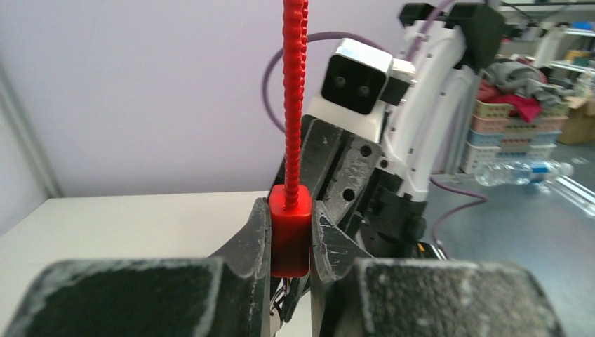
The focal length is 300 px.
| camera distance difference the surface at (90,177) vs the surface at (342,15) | 5 inches |
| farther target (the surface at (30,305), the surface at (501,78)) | the surface at (501,78) |
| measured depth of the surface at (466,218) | 25 inches |
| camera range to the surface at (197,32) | 25 inches |
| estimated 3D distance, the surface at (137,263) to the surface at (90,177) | 35 inches |
